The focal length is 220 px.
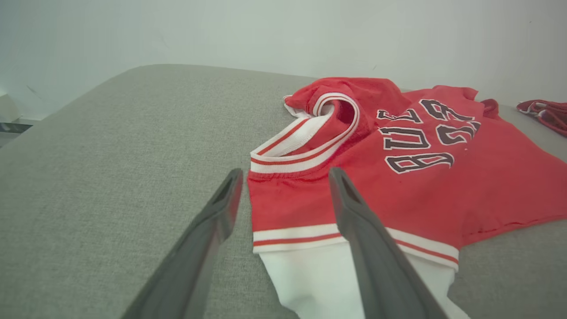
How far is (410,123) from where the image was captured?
24.7cm

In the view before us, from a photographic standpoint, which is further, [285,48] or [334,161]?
[285,48]

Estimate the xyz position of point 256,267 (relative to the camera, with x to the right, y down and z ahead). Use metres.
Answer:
(-0.020, 0.084, 0.158)

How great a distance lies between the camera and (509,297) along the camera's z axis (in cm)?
15.7

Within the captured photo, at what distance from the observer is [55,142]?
0.233 metres

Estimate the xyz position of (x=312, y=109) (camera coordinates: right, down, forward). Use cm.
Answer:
(3.6, -5.4, 26.9)

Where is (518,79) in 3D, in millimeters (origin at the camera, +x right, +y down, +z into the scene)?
(723, -230, 626)

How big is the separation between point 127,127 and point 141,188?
4.15 inches

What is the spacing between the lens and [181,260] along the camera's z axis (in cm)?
6.1

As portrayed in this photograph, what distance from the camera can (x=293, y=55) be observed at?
1.951 ft

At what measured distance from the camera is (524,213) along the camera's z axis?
206 mm

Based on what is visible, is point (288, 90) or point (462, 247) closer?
point (462, 247)

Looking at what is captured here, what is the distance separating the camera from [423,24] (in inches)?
21.52

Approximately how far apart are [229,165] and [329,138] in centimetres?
10.4

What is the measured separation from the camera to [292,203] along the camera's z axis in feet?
0.614

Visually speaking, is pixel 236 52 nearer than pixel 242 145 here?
No

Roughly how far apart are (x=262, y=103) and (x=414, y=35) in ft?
1.695

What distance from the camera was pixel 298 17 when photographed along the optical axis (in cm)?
54.0

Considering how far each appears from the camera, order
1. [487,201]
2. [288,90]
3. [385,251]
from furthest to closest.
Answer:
[288,90], [487,201], [385,251]

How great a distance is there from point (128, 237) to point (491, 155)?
406mm

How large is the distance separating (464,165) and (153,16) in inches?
28.24

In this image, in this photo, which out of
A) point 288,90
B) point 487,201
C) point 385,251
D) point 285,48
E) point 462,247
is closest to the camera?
point 385,251

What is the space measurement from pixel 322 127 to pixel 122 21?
0.654 meters
